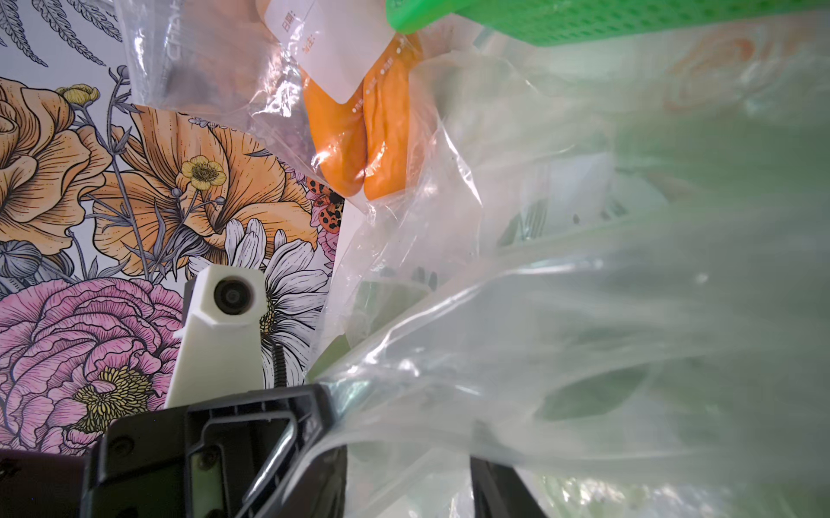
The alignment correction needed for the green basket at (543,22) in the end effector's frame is 6.5 centimetres right and 12.6 centimetres up.
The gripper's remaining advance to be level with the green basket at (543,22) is 11.6 centimetres.
